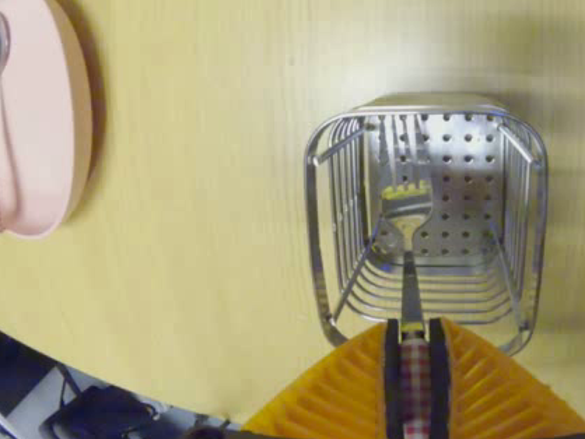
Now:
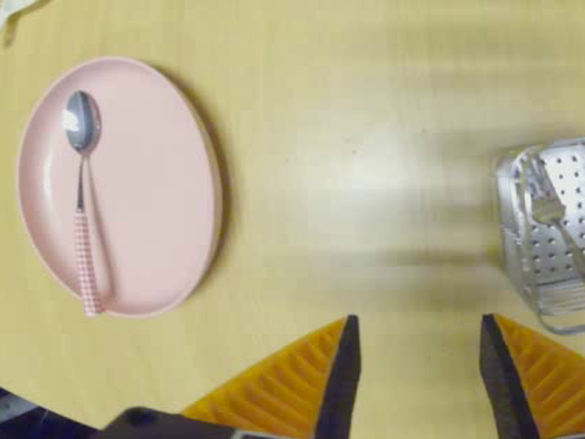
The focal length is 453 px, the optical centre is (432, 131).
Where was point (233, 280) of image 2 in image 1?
[110, 204]
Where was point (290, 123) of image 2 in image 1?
[158, 46]
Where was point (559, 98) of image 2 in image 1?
[462, 32]
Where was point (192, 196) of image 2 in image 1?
[71, 121]
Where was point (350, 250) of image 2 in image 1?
[206, 190]
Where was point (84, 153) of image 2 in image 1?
out of view
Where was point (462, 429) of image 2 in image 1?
hidden
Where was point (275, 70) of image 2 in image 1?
out of view
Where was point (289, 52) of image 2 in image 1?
out of view
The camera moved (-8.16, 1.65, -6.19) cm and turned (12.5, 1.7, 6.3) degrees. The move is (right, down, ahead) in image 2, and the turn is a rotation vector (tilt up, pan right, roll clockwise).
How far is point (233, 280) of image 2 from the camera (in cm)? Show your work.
In image 1: (110, 204)
Lens distortion: too large to triangulate
Depth ≈ 28.6 cm
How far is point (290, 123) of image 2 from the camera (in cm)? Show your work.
In image 1: (158, 46)
Lens distortion: too large to triangulate
Depth ≈ 29.8 cm
